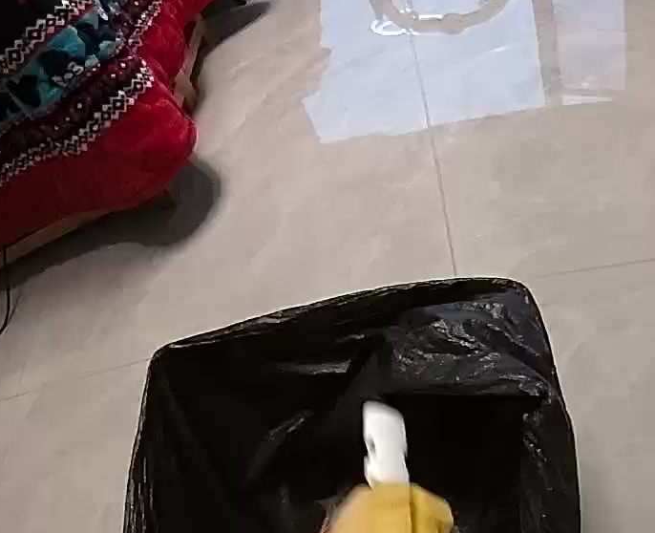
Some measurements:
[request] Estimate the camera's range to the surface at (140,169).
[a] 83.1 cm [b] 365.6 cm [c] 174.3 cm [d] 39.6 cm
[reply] a
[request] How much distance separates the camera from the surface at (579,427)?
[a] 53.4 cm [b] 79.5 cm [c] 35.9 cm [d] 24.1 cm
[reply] a
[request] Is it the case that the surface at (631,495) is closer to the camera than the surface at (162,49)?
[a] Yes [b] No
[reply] a
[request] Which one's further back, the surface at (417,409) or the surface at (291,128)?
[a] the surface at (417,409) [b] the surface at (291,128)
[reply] b
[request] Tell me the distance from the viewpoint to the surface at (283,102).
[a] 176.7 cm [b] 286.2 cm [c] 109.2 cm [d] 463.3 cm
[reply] c
